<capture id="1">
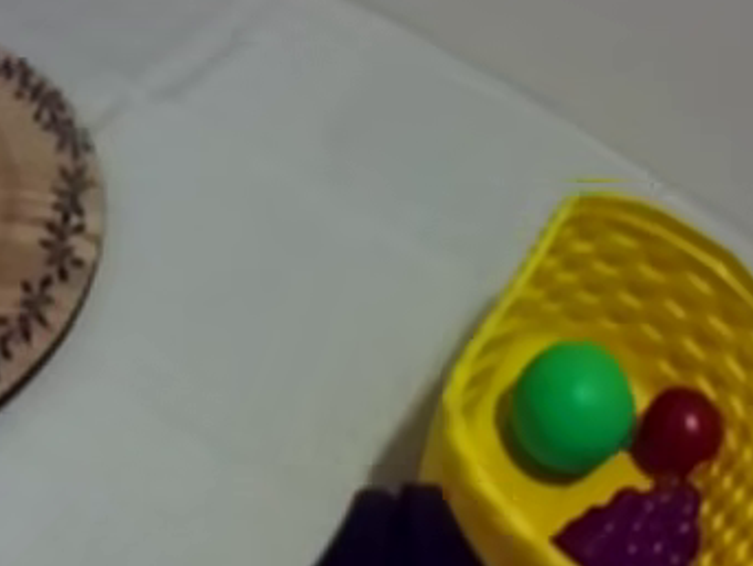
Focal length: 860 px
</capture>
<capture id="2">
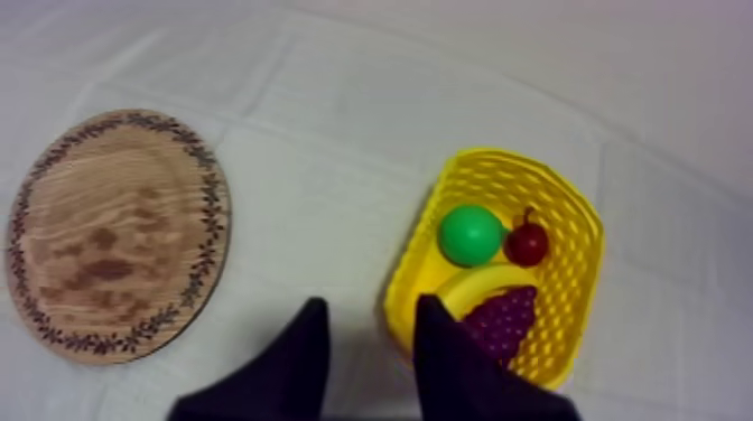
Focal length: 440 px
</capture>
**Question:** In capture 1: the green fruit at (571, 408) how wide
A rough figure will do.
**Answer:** 6 cm

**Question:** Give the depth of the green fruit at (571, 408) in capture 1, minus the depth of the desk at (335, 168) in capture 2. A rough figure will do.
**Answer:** -7 cm

